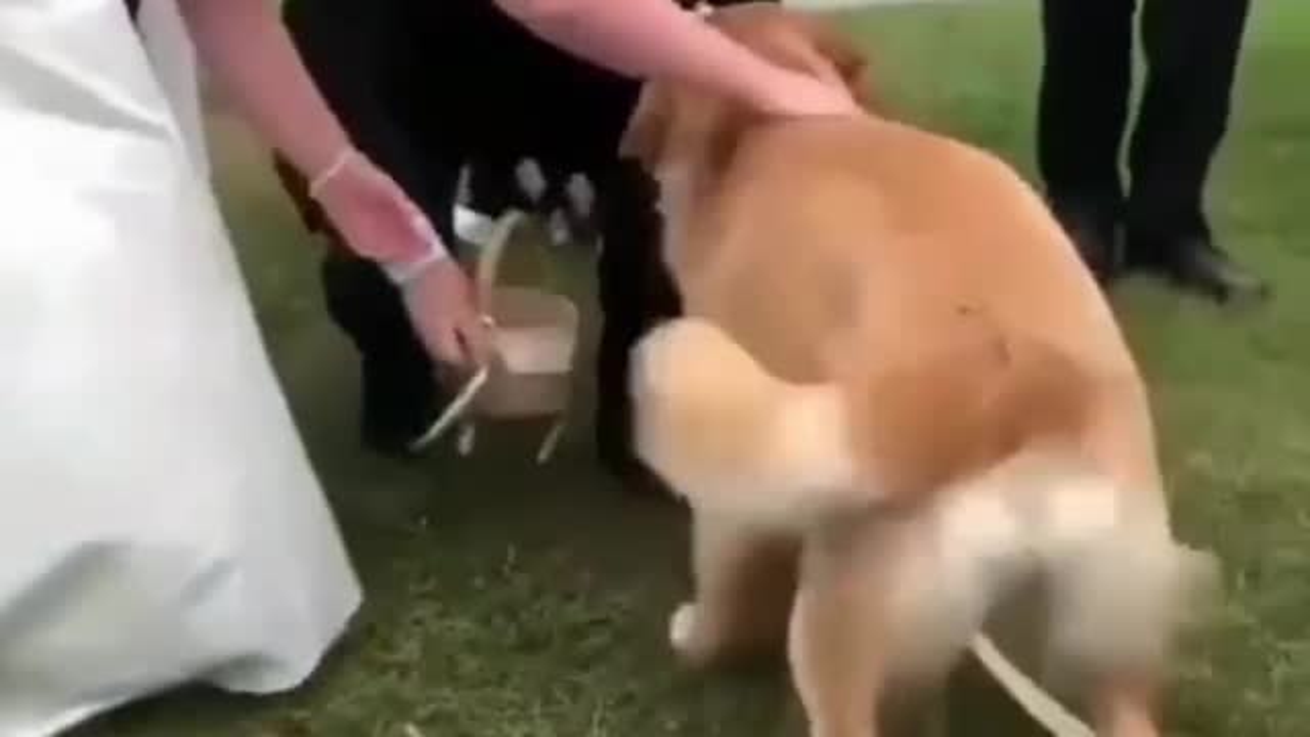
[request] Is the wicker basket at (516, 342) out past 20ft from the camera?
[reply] no
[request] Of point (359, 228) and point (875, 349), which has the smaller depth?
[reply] point (875, 349)
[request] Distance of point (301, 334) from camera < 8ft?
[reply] no
